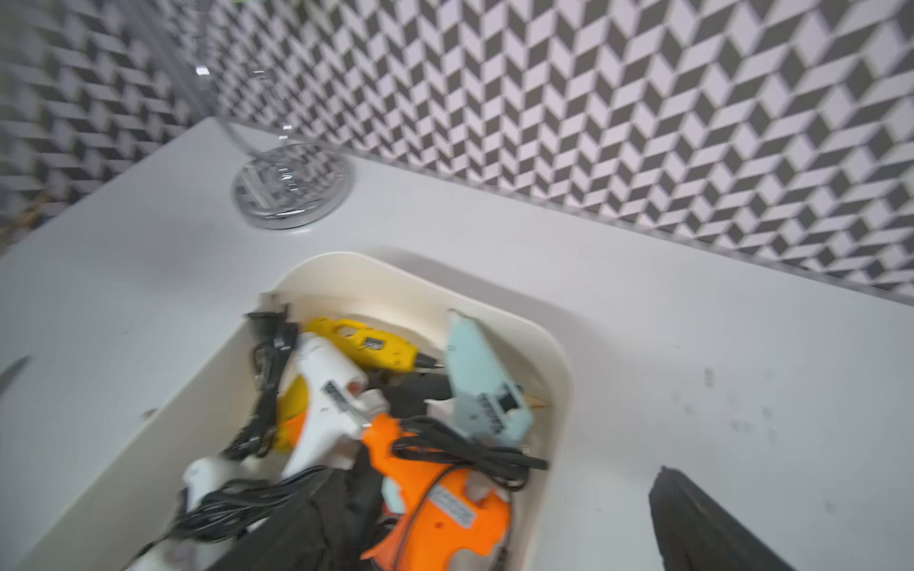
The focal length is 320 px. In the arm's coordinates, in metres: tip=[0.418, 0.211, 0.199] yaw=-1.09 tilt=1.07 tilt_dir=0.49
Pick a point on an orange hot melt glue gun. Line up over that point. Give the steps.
Orange hot melt glue gun: pixel (445, 509)
Spot straight below the gripper: (477, 504)
Gap right in the picture ≈ -0.018 m
Gap up in the picture ≈ -0.002 m
Picture right, in the arm's axes = (cos(yaw), sin(yaw)) = (cos(-1.09), sin(-1.09)) = (0.462, -0.887)
Picture up, in the arm's axes = (-sin(yaw), cos(yaw)) = (0.887, 0.462)
Move = gap right × picture right + gap up × picture up = -0.018 × (0.462, -0.887) + (-0.002) × (0.887, 0.462) = (-0.010, 0.015) m
Target = tip + move = (0.418, 0.211) + (-0.010, 0.015) = (0.408, 0.226) m
Length of the move = √((-0.010)² + 0.015²) = 0.018 m
Already lined up (within 0.02 m)? 0.018 < 0.02, so yes
